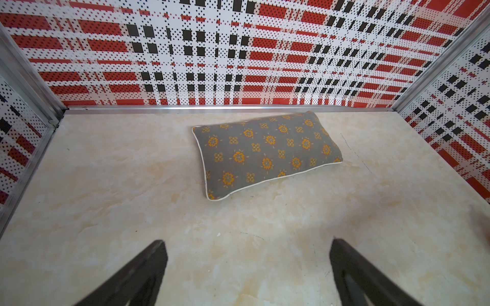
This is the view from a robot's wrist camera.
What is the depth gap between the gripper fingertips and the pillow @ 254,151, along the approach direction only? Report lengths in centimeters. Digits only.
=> 27.3
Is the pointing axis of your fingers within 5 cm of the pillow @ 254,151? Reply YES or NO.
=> NO
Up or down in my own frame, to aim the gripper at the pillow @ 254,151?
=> down
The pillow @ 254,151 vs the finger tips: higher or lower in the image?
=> higher
